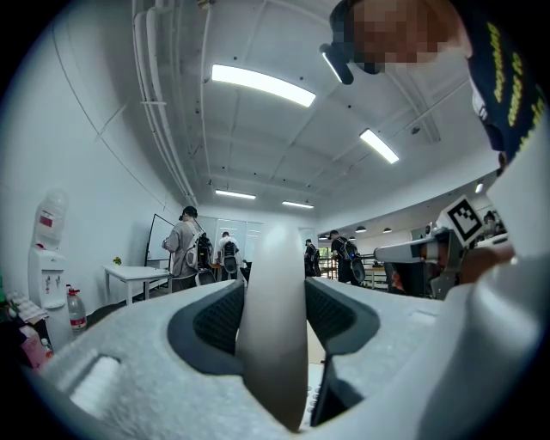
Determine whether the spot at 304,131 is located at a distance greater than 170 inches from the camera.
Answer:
No.
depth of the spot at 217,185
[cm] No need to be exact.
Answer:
About 450 centimetres.
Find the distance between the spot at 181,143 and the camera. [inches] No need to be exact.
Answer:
About 102 inches.
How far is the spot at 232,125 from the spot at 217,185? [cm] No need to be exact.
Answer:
About 251 centimetres.
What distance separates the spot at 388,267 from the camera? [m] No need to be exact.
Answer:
About 1.32 metres.
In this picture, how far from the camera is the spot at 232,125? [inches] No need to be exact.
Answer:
About 96 inches.
